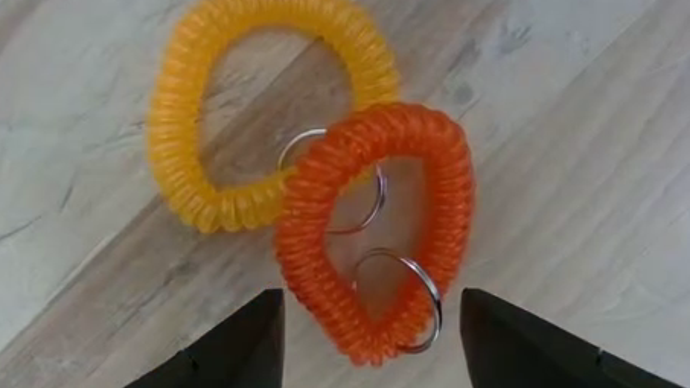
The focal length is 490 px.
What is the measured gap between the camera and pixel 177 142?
3.93 inches

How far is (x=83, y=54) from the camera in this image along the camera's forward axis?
10.0 cm

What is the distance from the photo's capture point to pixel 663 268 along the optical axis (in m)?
0.13

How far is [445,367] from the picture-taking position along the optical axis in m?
0.12

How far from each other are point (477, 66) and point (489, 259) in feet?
0.15

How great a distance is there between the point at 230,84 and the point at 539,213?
77 mm

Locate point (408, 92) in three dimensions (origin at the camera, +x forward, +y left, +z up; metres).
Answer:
(0.110, -0.014, 0.022)

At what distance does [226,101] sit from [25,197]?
4.9 cm

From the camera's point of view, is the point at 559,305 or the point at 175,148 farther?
the point at 559,305

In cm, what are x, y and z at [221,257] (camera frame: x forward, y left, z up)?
(11.1, 2.8, -1.5)

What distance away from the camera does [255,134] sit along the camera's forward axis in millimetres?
106

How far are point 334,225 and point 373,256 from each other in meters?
0.01

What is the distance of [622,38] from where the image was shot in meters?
0.11

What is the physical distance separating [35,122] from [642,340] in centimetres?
15.5

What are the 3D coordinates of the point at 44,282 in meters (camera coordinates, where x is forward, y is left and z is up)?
(0.107, 0.068, -0.020)

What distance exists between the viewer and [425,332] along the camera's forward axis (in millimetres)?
119

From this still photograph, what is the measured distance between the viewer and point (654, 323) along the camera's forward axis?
0.13 metres

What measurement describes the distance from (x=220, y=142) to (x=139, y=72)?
0.071ft

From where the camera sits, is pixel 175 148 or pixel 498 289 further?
pixel 498 289

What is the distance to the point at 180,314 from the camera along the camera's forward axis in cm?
11.3
